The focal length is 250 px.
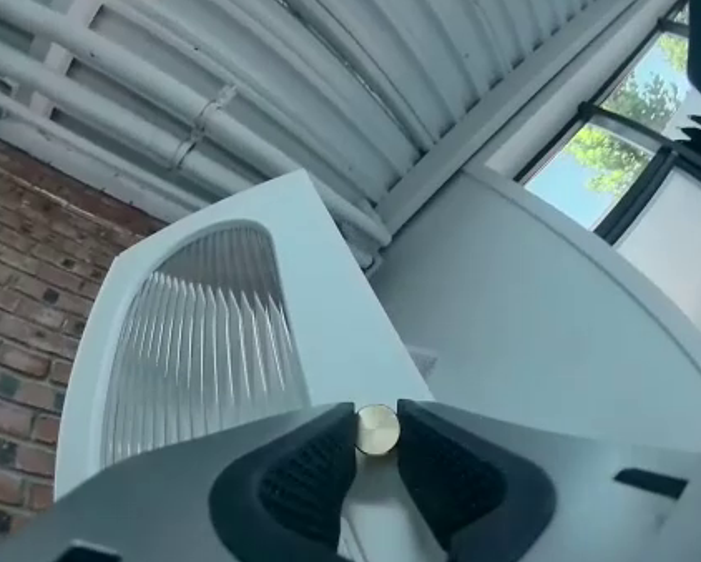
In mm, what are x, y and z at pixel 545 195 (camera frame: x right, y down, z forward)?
(1242, -557, 1280)

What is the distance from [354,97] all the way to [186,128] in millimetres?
868

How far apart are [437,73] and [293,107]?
872mm

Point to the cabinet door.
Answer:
[203,343]

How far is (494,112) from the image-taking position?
4.025 ft

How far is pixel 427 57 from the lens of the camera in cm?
109.0

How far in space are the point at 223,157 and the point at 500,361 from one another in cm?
162.2

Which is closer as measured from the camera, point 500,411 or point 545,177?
point 500,411

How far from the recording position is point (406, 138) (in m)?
1.449

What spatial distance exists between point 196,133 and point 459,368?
1.485 meters

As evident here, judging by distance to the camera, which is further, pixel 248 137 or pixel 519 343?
pixel 519 343

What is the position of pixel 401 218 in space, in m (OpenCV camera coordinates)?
(0.324, -0.405, 1.563)

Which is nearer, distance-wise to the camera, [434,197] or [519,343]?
[519,343]

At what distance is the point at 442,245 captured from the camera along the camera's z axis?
1369mm

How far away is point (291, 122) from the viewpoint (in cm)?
117.6

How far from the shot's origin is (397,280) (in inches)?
59.75

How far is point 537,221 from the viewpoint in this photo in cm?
100.8

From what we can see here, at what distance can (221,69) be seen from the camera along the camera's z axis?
35.22 inches
